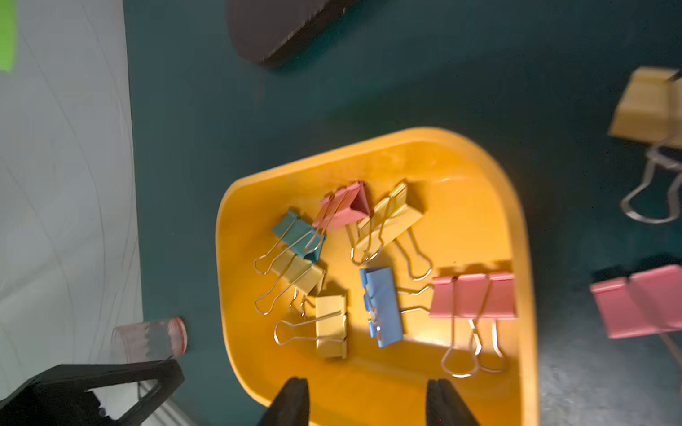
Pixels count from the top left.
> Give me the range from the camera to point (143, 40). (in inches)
about 22.1 inches
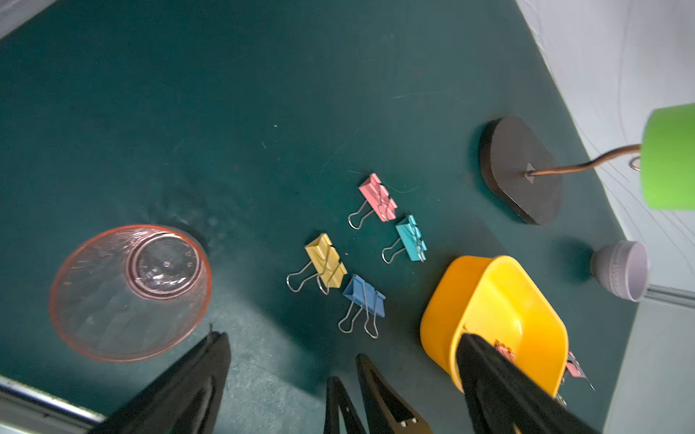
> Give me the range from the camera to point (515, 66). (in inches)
about 15.9 inches
